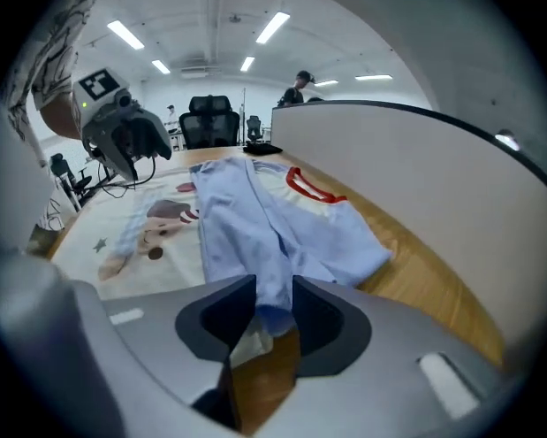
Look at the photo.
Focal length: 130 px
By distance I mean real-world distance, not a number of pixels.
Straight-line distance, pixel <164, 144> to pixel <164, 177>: 210 mm.
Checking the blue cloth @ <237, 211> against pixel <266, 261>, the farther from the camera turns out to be the blue cloth @ <237, 211>.
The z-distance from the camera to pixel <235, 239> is 158 mm.
